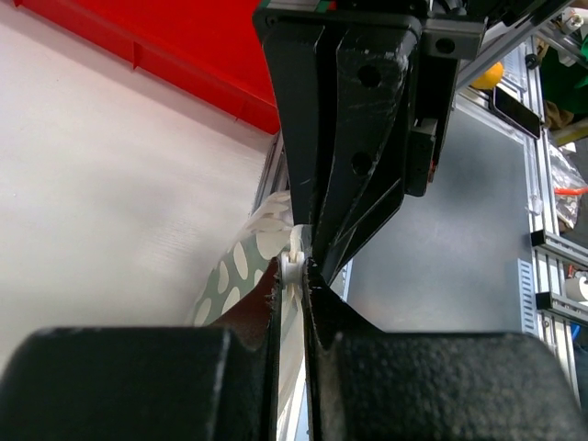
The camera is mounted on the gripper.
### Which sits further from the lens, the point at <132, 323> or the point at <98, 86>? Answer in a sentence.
The more distant is the point at <98, 86>.

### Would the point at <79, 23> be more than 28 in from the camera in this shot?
No.

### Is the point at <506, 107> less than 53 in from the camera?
Yes.

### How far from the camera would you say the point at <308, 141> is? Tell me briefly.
5.9 in.

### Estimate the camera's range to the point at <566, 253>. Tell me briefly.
Around 26.7 in.

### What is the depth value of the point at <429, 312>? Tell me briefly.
Looks like 20.9 in.

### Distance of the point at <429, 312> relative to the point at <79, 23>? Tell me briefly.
~23.7 in

